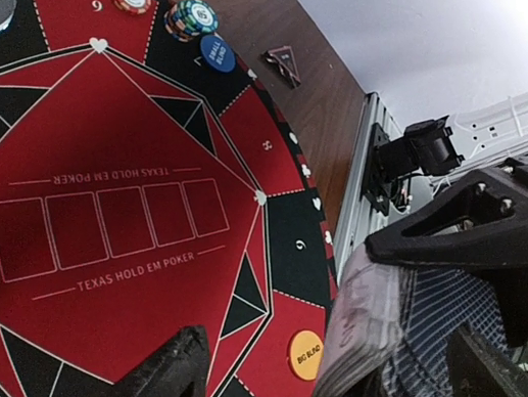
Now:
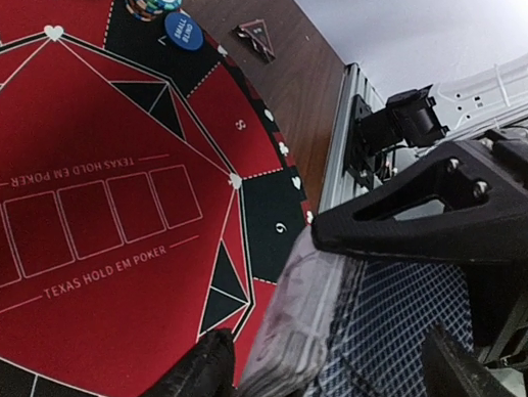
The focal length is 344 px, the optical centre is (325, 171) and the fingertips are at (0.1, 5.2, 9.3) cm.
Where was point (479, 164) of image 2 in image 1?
[503, 186]
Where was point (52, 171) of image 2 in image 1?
[92, 173]
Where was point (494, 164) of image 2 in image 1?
[516, 185]
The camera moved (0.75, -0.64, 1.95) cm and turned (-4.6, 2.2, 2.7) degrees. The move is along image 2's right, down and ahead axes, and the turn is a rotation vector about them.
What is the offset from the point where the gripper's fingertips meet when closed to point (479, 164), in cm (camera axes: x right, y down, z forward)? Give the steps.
In image 1: (503, 186)
Lens distortion: too large to triangulate
Estimated depth ≈ 12.6 cm
Right of the camera ≈ 6.0 cm
Down from the camera ≈ -0.3 cm
From the fingertips = (right, down, depth) - fingertips = (6.0, -0.3, 12.6) - (0.1, 5.2, 9.3) = (5.9, -5.5, 3.3) cm
Between the fingers? no
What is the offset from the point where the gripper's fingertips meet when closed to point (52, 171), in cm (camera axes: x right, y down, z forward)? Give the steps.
In image 1: (92, 173)
Lens distortion: too large to triangulate
Estimated depth ≈ 16.9 cm
Right of the camera ≈ -17.1 cm
Down from the camera ≈ 0.0 cm
From the fingertips = (right, down, depth) - fingertips = (-17.1, 0.0, 16.9) - (0.1, 5.2, 9.3) = (-17.2, -5.2, 7.6) cm
Between the fingers? no
